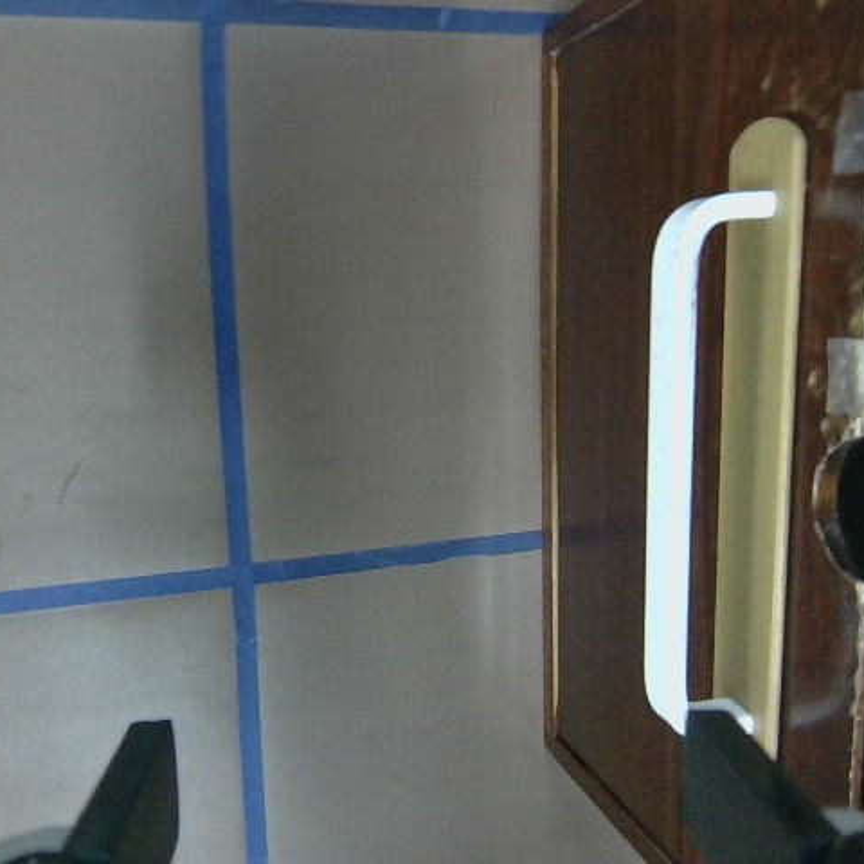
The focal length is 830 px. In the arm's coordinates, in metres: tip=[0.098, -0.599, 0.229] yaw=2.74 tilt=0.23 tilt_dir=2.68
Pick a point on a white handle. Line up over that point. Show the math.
White handle: at (688, 225)
Going straight down, the gripper lands at: (278, 502)
Gap right in the picture ≈ 0.097 m
Gap up in the picture ≈ 0.103 m
Picture right, in the arm's axes = (cos(yaw), sin(yaw)) = (cos(2.74), sin(2.74)) = (-0.920, 0.391)
Picture up, in the arm's axes = (-sin(yaw), cos(yaw)) = (-0.391, -0.920)
Move = gap right × picture right + gap up × picture up = 0.097 × (-0.920, 0.391) + 0.103 × (-0.391, -0.920) = (-0.130, -0.057) m
New position = tip + move = (0.098, -0.599) + (-0.130, -0.057) = (-0.032, -0.656) m
Length of the move = √((-0.130)² + (-0.057)²) = 0.142 m
Lined up before moving (within 0.02 m)? 0.142 ≥ 0.02, so no
